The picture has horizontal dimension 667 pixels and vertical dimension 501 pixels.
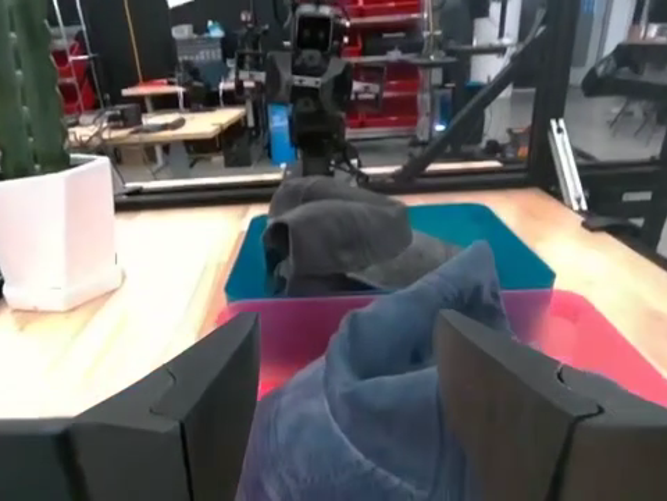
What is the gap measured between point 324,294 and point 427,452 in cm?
16.1

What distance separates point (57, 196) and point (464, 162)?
69.5 cm

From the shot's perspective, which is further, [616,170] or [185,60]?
[185,60]

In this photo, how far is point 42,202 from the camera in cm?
42.7

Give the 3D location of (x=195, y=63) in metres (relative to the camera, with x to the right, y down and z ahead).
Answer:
(-1.082, -1.457, 3.449)

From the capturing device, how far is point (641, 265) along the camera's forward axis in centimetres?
52.6

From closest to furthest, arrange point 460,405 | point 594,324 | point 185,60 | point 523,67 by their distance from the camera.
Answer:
1. point 460,405
2. point 594,324
3. point 523,67
4. point 185,60

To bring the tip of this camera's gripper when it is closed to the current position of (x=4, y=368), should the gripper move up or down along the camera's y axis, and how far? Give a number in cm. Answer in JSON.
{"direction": "down", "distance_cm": 8.8}

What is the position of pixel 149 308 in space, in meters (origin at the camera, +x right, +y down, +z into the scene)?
(-0.200, 0.062, 0.475)

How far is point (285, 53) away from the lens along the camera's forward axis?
1.817 feet

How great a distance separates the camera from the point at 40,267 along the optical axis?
454 mm

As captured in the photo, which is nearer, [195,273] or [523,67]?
[195,273]

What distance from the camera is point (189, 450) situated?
59 millimetres

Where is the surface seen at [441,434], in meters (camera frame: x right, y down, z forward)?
(0.049, 0.085, 0.208)

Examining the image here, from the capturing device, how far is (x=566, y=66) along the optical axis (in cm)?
72.4

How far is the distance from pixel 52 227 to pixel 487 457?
0.478 m

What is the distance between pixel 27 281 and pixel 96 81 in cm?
393.8

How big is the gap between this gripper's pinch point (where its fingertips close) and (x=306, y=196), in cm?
31.0

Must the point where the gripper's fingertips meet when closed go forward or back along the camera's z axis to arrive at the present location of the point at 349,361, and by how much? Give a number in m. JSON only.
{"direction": "forward", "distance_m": 0.153}

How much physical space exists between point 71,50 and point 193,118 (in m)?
2.076

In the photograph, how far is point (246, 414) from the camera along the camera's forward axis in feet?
0.295

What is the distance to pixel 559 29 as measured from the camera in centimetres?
70.9

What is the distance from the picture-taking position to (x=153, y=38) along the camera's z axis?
3.676 meters

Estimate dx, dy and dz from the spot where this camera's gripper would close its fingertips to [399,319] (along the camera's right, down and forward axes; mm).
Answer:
(36, 22, 167)

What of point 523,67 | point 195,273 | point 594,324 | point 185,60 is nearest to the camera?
point 594,324

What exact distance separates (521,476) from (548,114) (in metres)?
0.800

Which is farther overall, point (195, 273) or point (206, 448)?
point (195, 273)
